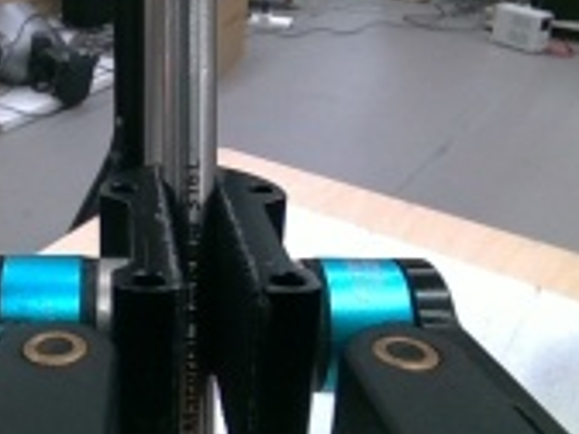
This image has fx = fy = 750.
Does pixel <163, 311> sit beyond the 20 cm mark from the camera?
no
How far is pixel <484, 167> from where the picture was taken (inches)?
The distance from the camera to pixel <484, 167> is 92.1 in.
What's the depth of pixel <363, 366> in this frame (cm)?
Along the camera's viewing axis, pixel <363, 366> is 7.2 cm out.
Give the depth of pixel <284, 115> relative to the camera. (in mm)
From the viewpoint of this photo, pixel <284, 115> is 2560 mm away.
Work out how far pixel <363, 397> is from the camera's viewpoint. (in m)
The z-distance from the camera to pixel <363, 397> is 0.070 m.
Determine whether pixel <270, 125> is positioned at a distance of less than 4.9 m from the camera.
yes
